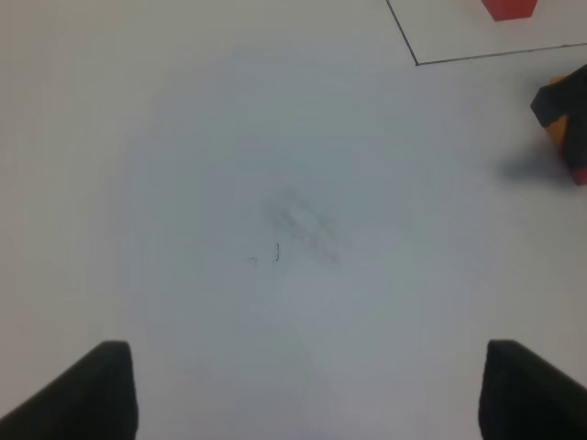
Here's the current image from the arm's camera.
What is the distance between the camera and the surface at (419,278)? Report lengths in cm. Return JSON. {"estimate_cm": 39.8}
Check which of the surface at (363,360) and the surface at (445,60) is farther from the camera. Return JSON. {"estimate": "surface at (445,60)"}
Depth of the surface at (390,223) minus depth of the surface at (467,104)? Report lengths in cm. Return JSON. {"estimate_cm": -7.3}
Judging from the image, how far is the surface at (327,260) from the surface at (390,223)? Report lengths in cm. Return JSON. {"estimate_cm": 5.9}
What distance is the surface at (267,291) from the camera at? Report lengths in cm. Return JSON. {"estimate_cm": 39.0}
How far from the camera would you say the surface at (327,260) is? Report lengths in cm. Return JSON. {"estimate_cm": 40.5}
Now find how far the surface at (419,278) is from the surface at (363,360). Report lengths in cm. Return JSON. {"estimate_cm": 7.5}
